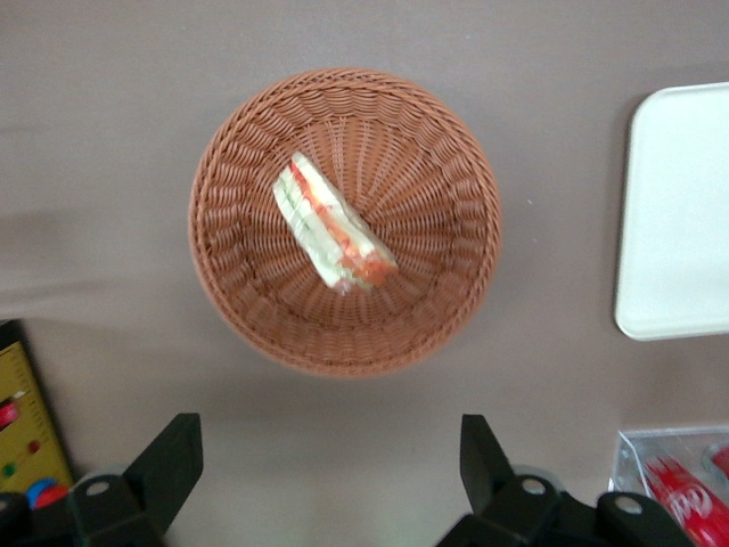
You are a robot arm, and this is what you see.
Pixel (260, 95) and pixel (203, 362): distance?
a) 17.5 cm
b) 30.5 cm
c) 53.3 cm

b) 30.5 cm

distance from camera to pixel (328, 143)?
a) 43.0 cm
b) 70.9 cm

a) 43.0 cm

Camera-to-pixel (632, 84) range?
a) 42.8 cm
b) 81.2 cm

a) 42.8 cm

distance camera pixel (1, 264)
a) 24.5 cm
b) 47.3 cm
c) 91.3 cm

b) 47.3 cm

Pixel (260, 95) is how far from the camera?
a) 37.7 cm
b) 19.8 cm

a) 37.7 cm

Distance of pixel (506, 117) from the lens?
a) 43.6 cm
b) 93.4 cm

a) 43.6 cm

